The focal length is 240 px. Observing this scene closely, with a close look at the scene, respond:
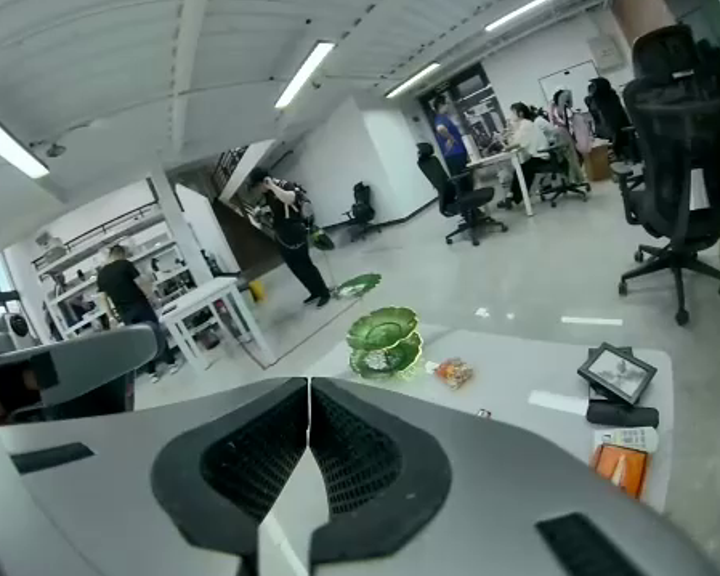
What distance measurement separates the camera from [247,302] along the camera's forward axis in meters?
3.344

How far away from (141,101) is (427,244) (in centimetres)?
370.9

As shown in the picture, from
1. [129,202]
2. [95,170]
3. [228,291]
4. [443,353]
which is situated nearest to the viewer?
[443,353]

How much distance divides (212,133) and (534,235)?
4.527 m

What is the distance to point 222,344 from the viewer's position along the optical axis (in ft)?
8.230

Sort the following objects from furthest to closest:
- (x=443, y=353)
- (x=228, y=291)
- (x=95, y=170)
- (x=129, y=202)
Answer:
(x=129, y=202) > (x=95, y=170) > (x=228, y=291) > (x=443, y=353)

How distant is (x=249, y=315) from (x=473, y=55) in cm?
580.6

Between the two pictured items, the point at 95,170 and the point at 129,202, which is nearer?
the point at 95,170

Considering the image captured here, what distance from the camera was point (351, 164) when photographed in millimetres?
4710

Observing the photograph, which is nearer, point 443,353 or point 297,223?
point 443,353

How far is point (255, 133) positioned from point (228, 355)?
375.4 cm

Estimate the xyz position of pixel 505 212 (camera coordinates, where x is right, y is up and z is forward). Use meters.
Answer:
(1.885, 0.902, 2.873)

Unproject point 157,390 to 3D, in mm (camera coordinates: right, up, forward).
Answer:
(-1985, -1127, 1881)

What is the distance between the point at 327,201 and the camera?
220.69 inches

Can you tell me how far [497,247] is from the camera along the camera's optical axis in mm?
2165

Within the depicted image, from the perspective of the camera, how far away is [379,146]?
428.8cm

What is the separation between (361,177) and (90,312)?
17.082ft

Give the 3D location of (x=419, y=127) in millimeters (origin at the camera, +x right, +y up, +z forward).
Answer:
(1552, 3748, 5114)

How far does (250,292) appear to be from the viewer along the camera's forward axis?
343.0 centimetres

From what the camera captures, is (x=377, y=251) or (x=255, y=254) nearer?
(x=377, y=251)

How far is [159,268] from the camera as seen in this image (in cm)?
262.6

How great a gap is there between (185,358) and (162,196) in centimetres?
237.5

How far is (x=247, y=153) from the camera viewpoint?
480.9cm
